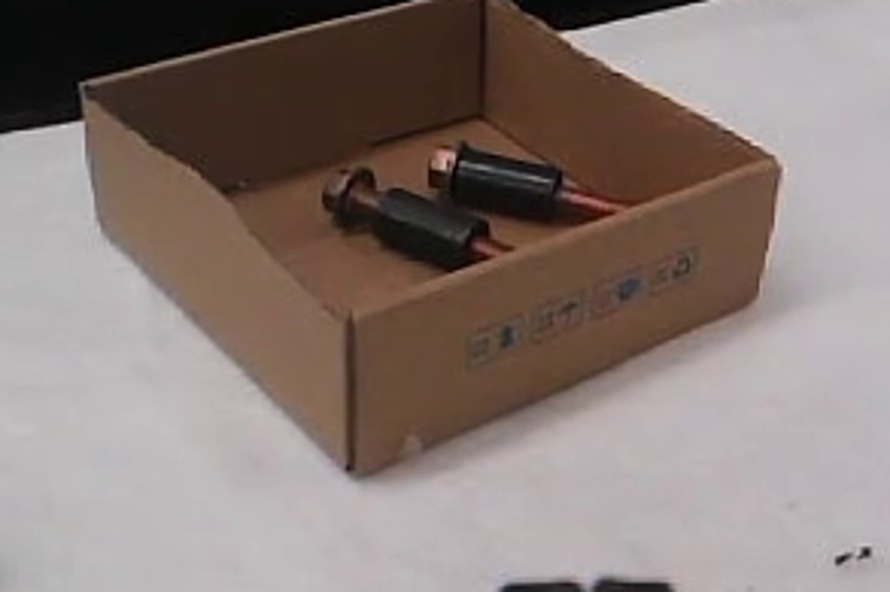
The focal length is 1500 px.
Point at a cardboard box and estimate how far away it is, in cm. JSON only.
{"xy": [384, 350], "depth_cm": 36.9}
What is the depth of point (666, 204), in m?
0.407
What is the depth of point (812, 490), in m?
0.388
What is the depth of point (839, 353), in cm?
44.0
